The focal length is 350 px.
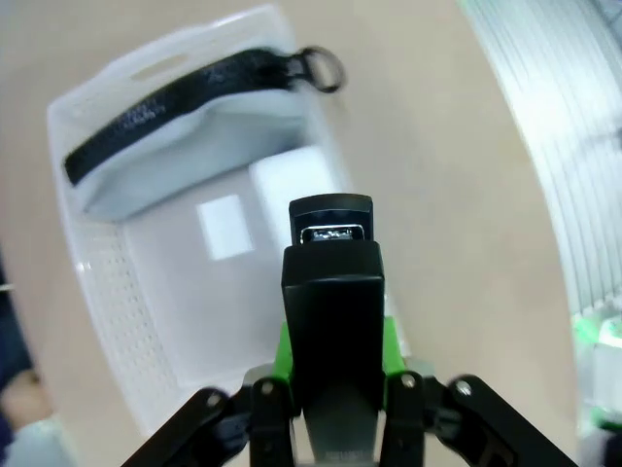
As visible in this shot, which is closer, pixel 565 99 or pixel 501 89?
pixel 501 89

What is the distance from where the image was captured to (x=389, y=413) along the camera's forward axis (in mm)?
86

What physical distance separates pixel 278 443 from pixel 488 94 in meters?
0.36

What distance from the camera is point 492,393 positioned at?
0.09 m

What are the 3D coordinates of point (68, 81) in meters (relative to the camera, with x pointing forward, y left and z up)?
(0.310, 0.280, 0.182)

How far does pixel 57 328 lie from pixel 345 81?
397 mm

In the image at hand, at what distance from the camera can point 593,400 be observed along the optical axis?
0.40m

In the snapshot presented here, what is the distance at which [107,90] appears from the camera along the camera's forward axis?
0.812 feet

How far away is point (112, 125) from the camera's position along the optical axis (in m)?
0.21

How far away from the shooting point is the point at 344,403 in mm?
113

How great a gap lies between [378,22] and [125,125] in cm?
26.2

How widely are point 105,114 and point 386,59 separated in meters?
0.27

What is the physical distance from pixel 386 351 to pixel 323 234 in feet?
0.15

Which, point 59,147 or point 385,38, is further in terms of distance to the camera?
point 385,38

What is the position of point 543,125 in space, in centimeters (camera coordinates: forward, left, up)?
(44.6, -36.3, 17.6)

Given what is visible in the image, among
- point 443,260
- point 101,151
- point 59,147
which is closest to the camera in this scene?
point 101,151

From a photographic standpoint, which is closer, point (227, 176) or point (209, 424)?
point (209, 424)

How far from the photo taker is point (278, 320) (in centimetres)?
30.5

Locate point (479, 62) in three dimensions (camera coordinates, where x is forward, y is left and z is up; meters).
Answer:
(0.308, -0.176, 0.184)

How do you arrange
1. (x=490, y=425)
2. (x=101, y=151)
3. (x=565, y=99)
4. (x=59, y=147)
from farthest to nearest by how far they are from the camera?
(x=565, y=99)
(x=59, y=147)
(x=101, y=151)
(x=490, y=425)

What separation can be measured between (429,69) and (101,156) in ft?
0.99

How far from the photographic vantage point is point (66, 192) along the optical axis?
0.23 metres

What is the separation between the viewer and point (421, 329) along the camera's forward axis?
30.6 centimetres
